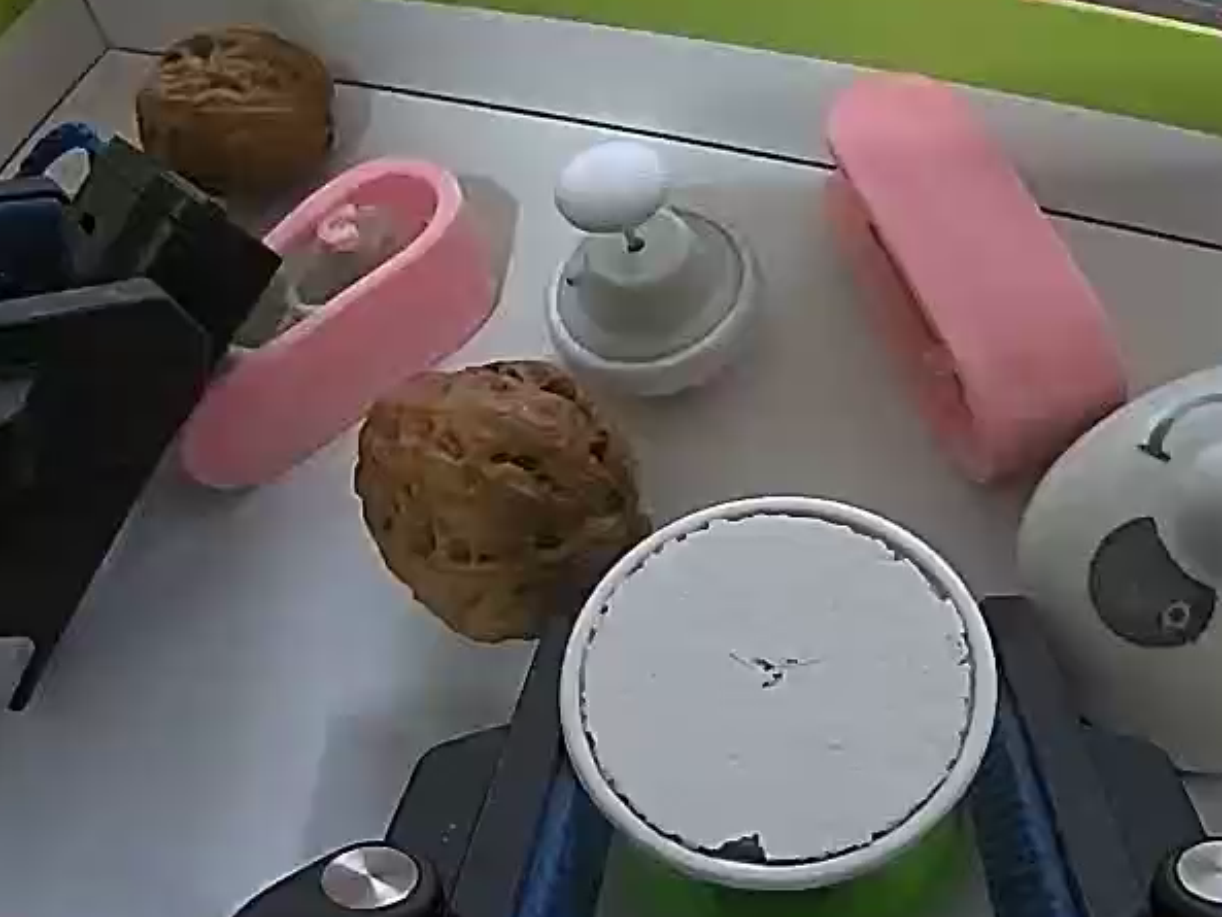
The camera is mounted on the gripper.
Is `depth(the white lid) - depth(the white knob)` negative or positive?
Answer:
negative
Sorting items by how far they are from the camera, farthest first, does the white knob come after the white lid?
Answer:
no
Suppose the open pink case seen at [357, 338] gets nudged to the right in the picture; would it end up more centred?
Answer:
yes
Imagine wiping the image blank with a sideways stroke beginning at the left border. Does the open pink case seen at [357, 338] vanish ahead of the centre point?
Answer:
yes
